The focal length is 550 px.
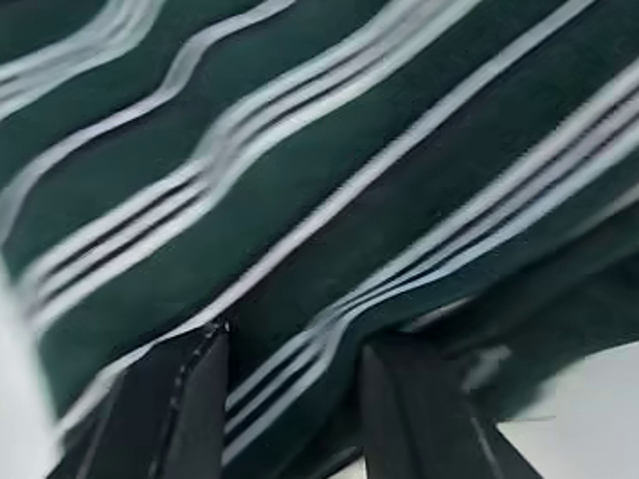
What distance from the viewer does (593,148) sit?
0.091 meters

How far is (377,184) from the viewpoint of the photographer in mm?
99

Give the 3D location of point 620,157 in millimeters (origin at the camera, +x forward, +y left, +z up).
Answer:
(90, -45, 12)

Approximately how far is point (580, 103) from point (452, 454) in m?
0.061

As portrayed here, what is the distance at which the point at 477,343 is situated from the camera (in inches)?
3.42

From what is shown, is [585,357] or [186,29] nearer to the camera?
[585,357]

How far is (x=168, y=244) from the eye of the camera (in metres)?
0.104

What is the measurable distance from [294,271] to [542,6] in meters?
0.059

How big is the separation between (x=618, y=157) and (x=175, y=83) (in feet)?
0.267

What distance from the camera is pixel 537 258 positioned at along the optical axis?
88 mm

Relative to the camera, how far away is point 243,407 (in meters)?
0.091

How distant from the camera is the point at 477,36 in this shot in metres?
0.102

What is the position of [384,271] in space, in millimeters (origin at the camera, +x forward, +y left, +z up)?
(95, -11, -6)

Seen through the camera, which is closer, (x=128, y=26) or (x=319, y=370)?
(x=319, y=370)

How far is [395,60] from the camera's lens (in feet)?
0.347

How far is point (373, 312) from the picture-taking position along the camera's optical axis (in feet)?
0.286

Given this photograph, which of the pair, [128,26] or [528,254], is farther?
[128,26]

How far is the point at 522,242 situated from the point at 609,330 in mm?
19

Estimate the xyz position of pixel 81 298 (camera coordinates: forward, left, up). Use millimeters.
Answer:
(104, 47, -11)
